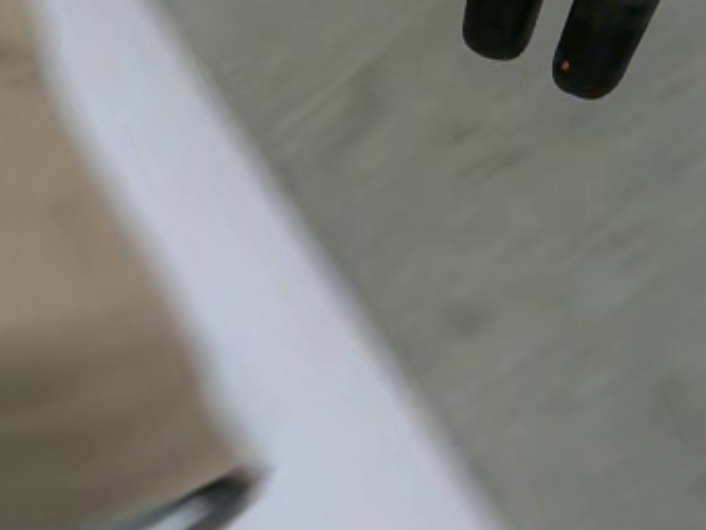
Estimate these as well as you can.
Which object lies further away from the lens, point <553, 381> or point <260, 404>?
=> Point <553, 381>, it's more distant.
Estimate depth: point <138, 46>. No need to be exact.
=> About 65 centimeters from the camera.
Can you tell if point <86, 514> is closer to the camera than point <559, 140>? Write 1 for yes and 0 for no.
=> 1
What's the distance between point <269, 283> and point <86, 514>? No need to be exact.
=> My estimate is 28 centimeters.
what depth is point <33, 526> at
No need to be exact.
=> Its depth is about 30 centimeters.
